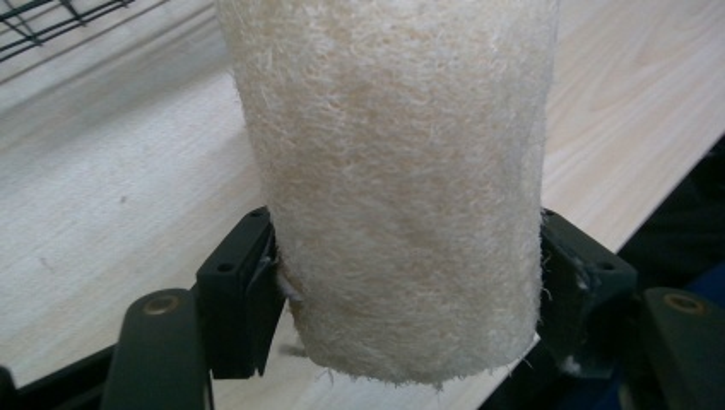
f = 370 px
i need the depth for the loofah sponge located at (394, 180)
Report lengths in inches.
about 2.1 inches
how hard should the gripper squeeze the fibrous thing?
Use a gentle, even grip, just firm enough to stop it slipping, so the fibers don't get crushed.
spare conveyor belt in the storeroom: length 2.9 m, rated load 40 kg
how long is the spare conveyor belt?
The spare conveyor belt is 2.9 m long.
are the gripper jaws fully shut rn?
No, they're apart, with the pale fuzzy object between them.
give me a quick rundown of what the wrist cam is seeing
A pale, fibrous, roughly cylindrical object fills the middle of the view, with black gripper fingers on either side of it. Below is a light wood-grain surface, with part of a black wire grid at the top left. The area past the surface's edge on the right is dark, with a bit of blue.
